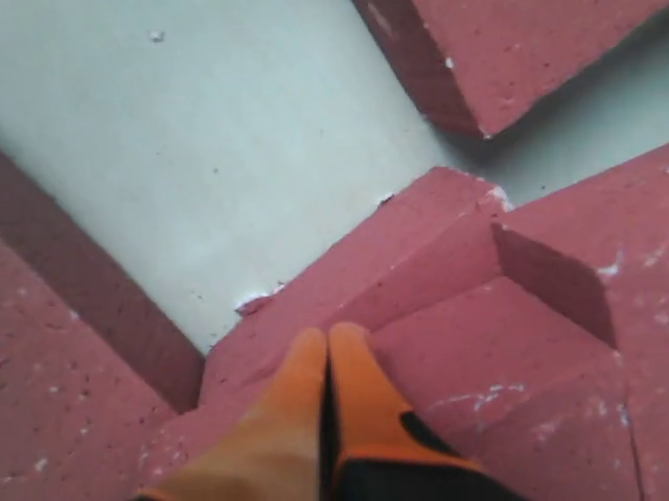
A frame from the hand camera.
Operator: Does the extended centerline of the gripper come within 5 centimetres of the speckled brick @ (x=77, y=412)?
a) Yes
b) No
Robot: b)
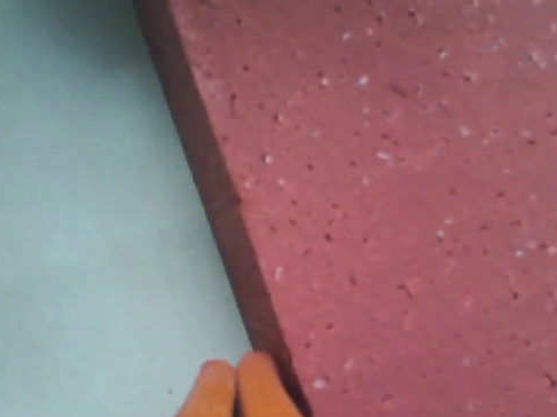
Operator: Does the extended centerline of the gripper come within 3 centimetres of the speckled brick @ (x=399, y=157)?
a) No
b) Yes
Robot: a)
